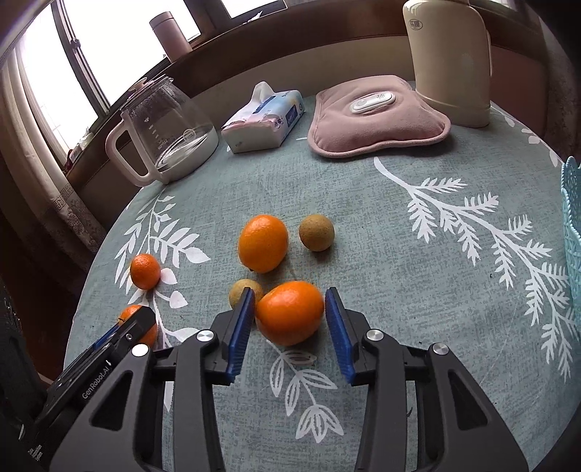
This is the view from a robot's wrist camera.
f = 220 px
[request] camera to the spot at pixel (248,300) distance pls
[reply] 11 centimetres
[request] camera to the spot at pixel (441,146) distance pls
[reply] 18 centimetres
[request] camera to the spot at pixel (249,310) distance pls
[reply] 11 centimetres
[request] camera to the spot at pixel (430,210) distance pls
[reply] 15 centimetres
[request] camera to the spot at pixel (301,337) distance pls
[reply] 11 centimetres
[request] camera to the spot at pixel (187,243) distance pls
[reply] 23 centimetres
